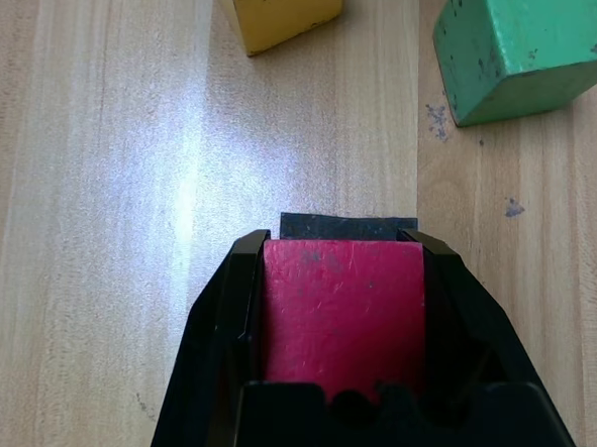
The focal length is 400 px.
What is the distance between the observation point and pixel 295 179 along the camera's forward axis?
15.1 centimetres

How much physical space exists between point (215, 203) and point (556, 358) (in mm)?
134

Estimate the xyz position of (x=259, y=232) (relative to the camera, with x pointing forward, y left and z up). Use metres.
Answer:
(0.121, 0.012, -0.003)

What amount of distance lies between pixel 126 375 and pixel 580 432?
158mm

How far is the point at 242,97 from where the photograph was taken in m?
0.155

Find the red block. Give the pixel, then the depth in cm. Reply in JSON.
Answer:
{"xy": [341, 310], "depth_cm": 10.3}

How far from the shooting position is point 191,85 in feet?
0.513

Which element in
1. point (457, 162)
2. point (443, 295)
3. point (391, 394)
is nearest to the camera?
point (391, 394)

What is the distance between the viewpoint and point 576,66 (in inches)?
4.64

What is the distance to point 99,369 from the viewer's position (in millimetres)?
142

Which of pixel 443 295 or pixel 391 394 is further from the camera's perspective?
pixel 443 295

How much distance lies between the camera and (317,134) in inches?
6.00

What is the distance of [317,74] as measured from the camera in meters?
0.155

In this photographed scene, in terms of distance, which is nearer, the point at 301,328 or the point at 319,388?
the point at 319,388

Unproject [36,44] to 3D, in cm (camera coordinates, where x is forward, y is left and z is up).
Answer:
(16.1, 10.6, 7.3)

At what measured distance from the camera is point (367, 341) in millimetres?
101

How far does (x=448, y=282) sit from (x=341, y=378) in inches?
1.40

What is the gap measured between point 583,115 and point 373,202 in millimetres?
87
